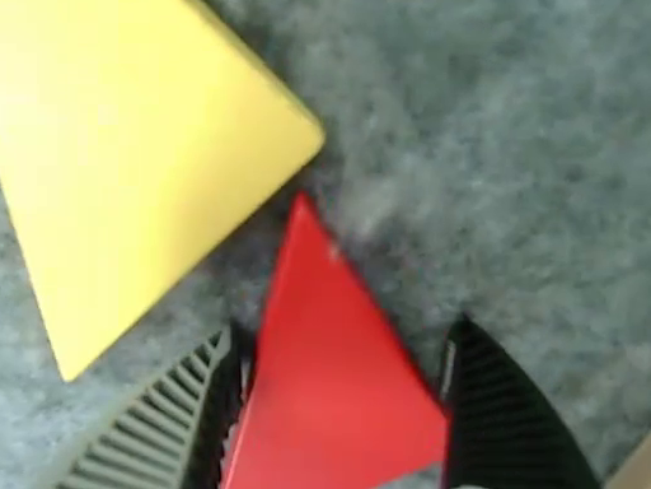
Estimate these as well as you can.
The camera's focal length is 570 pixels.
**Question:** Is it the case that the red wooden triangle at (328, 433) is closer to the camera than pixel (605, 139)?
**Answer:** no

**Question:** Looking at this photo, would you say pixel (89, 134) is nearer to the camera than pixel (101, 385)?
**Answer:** yes

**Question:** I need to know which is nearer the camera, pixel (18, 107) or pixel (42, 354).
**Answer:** Pixel (18, 107) is nearer.

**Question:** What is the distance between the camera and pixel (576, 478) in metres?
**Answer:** Somewhere near 0.08 m.

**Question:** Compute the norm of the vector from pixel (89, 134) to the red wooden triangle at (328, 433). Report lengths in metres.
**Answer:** That's roughly 0.08 m.

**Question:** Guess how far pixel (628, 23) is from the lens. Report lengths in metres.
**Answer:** I'd say 0.09 m.

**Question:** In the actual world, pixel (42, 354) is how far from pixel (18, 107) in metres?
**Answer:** Close to 0.05 m.

